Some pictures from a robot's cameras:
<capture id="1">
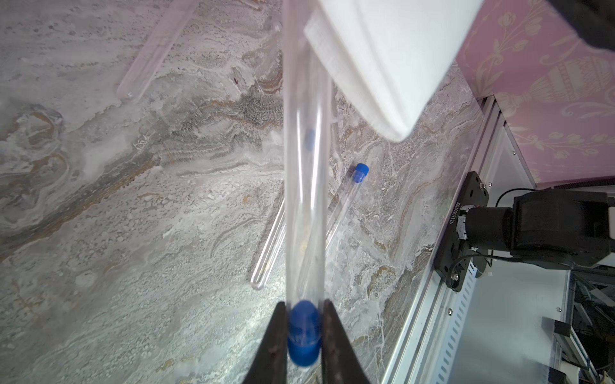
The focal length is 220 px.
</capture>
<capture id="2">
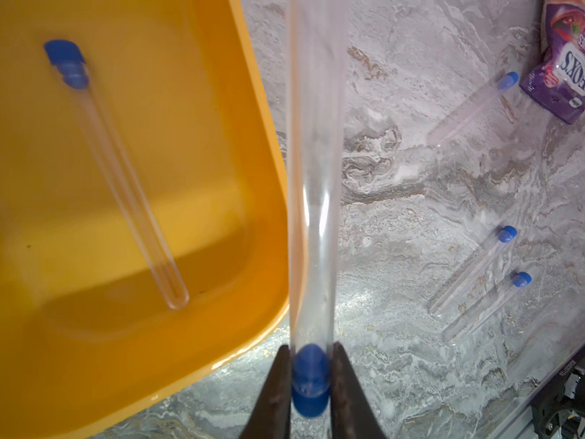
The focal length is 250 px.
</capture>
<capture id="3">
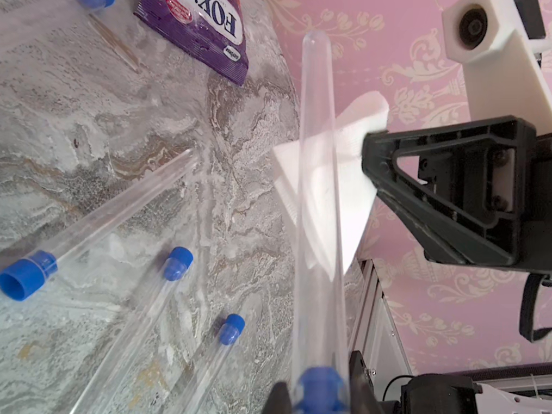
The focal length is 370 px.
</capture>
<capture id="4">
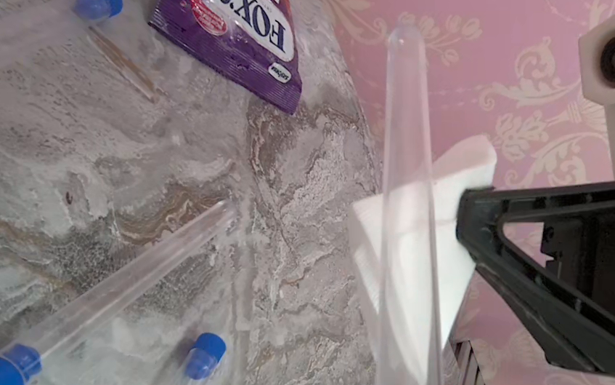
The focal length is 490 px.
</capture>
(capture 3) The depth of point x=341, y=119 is 15.3 centimetres.
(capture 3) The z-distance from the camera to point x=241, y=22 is 38.8 centimetres.
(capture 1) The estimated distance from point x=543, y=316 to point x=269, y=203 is 74.5 centimetres.
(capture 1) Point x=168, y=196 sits 17.3 centimetres from the camera.
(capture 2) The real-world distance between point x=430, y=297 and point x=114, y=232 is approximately 30.0 centimetres.
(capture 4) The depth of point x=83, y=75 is 27.7 centimetres.
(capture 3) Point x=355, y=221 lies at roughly 14.8 centimetres from the camera.
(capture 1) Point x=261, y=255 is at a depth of 20.4 centimetres.
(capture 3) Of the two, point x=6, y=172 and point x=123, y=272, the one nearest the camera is point x=6, y=172.
